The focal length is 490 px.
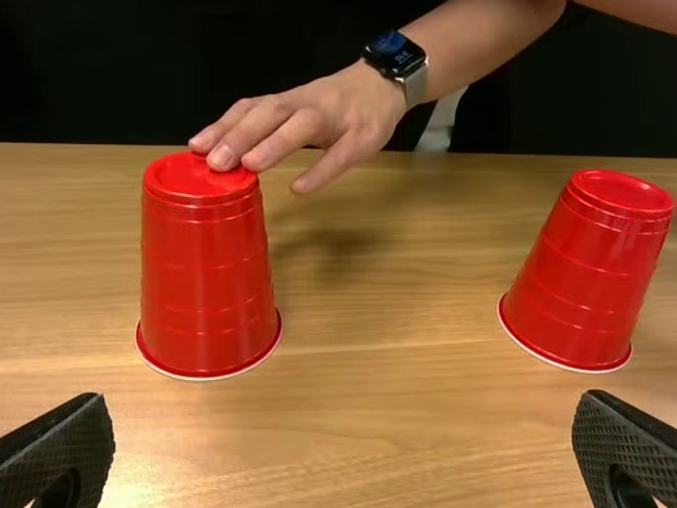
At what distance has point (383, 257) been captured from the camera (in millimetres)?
424

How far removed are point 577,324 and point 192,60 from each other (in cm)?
55.7

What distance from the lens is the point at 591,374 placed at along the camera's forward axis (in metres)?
0.33

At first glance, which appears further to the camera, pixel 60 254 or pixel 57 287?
pixel 60 254

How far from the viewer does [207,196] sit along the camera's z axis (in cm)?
25.0

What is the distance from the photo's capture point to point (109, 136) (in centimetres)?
67.2

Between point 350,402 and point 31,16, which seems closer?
point 350,402

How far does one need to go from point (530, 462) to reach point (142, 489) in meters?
0.20

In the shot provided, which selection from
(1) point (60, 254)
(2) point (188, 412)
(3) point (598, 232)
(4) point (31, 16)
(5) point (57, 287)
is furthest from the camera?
(4) point (31, 16)

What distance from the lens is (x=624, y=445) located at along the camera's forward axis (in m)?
0.07

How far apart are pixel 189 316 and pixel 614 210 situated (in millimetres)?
256

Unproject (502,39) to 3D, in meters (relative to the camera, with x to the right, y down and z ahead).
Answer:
(0.140, -0.183, 0.416)

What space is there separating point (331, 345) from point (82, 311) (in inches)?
6.75

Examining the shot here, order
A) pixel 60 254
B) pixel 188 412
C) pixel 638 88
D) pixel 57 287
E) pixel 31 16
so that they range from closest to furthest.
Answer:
pixel 188 412 → pixel 57 287 → pixel 60 254 → pixel 31 16 → pixel 638 88

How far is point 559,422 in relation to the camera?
0.29 metres

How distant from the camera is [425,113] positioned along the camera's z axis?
25.90 inches

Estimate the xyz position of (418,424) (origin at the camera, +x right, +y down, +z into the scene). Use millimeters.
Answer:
(45, 97, 280)

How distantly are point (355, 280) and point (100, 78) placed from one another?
47.3 centimetres

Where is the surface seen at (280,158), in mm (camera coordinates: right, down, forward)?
(-34, -56, 288)

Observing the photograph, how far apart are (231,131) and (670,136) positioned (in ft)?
3.51

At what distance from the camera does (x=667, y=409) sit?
307mm

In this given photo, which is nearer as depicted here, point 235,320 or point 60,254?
point 235,320

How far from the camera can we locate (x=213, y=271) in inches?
10.42
